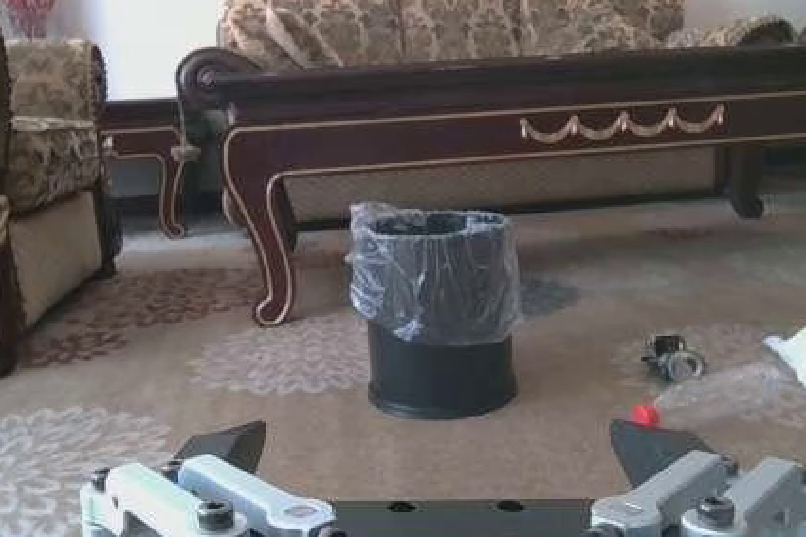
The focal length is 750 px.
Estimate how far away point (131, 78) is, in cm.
334.5
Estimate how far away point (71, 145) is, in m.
1.645
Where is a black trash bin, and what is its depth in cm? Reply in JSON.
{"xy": [433, 272], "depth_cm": 98.9}
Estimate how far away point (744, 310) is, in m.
1.439
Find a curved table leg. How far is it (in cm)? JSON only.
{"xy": [753, 160], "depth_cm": 235.4}
